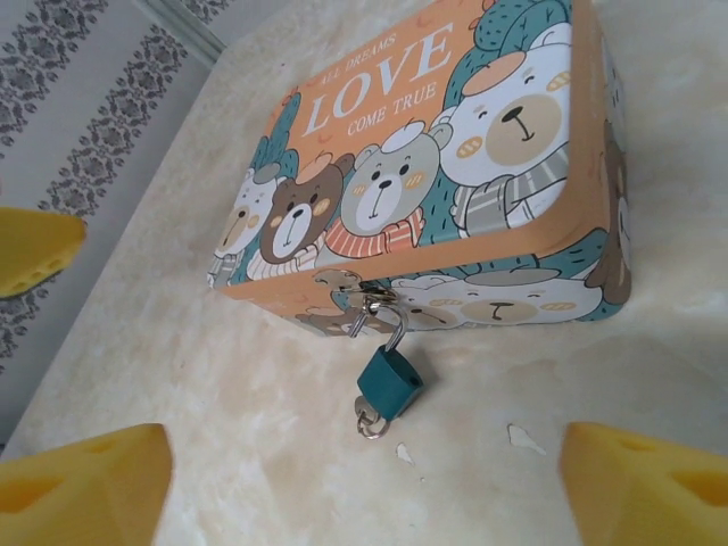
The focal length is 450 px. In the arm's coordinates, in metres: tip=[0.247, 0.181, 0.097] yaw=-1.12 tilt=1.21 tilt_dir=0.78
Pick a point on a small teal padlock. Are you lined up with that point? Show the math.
Small teal padlock: at (390, 383)
Going straight down, the gripper lands at: (538, 503)
Error right in the image ≈ -0.043 m
Error up in the image ≈ 0.049 m
Image right, in the arm's axes = (cos(yaw), sin(yaw)) = (cos(-1.12), sin(-1.12)) = (0.436, -0.900)
Image up, in the arm's axes = (-sin(yaw), cos(yaw)) = (0.900, 0.436)
Move = error right × image right + error up × image up = -0.043 × (0.436, -0.900) + 0.049 × (0.900, 0.436) = (0.025, 0.060) m
Target = tip + move = (0.247, 0.181) + (0.025, 0.060) = (0.272, 0.241) m
Distance to move = √(0.025² + 0.060²) = 0.065 m
Lined up (within 0.02 m)? 0.065 ≥ 0.02, so no
